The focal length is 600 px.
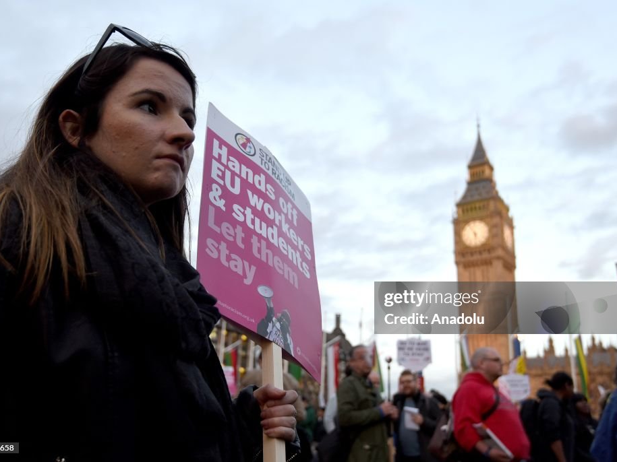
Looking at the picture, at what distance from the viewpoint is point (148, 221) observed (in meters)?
1.42

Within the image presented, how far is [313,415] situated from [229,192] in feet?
22.1

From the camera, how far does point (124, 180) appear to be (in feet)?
4.63

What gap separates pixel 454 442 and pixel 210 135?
4.31 metres

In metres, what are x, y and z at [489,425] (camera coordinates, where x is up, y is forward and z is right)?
(-1.66, 5.13, 1.54)

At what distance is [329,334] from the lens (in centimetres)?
6185

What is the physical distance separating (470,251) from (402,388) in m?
68.1

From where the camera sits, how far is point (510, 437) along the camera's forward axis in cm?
505

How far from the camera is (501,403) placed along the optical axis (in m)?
5.25

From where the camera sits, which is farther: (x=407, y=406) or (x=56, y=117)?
(x=407, y=406)

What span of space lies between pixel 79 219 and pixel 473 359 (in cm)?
503

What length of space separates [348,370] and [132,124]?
538cm

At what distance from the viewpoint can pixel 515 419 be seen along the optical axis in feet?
17.0

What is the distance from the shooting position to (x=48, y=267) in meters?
1.09

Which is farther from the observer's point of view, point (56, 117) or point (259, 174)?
point (259, 174)

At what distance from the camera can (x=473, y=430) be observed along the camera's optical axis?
5.04 meters

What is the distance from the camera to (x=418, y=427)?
675cm

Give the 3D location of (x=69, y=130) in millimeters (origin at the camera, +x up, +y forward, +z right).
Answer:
(252, 1497, -597)

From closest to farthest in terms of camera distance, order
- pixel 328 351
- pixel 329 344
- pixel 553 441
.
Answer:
1. pixel 553 441
2. pixel 328 351
3. pixel 329 344

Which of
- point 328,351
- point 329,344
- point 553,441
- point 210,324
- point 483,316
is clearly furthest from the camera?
point 329,344

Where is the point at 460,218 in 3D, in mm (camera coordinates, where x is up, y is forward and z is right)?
(1562, 75304, 19120)

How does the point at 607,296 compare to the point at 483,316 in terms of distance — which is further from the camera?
the point at 607,296

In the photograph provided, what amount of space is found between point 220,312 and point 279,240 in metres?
0.61
